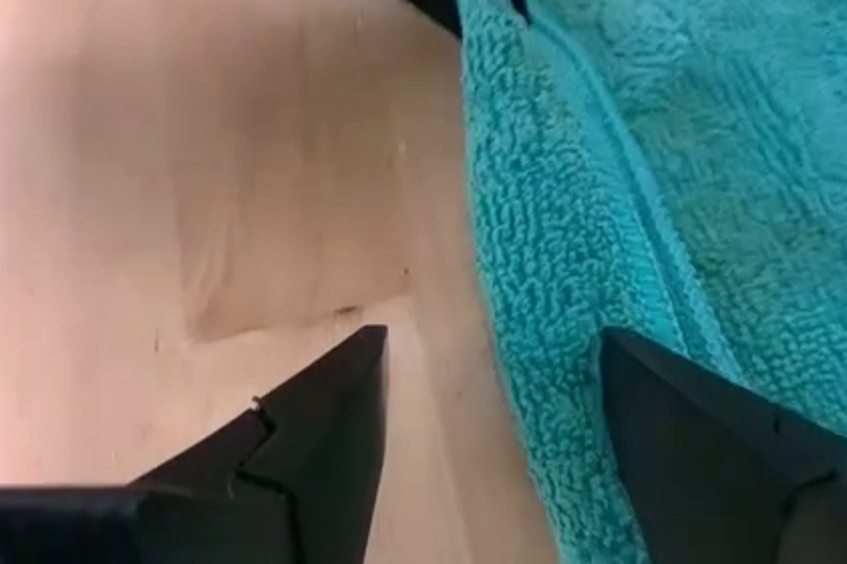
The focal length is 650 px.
1. Is the gripper currently to the right of the teal towel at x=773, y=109, so that it must move left?
nope
2. Compute the up-down displacement of the teal towel from the gripper's pointing axis in the gripper's own frame.
up 3.6 centimeters
